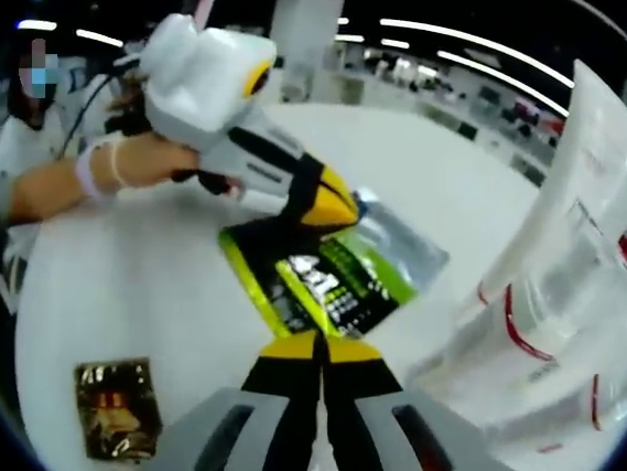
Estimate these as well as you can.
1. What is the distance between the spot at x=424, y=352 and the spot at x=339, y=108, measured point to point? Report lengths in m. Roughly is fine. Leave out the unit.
0.6
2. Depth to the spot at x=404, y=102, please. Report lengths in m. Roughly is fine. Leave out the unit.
2.3
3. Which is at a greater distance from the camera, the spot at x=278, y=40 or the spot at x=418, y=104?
spot at x=278, y=40
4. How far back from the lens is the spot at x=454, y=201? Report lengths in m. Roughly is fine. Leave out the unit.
0.3
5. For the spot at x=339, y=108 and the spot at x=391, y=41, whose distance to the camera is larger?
spot at x=391, y=41
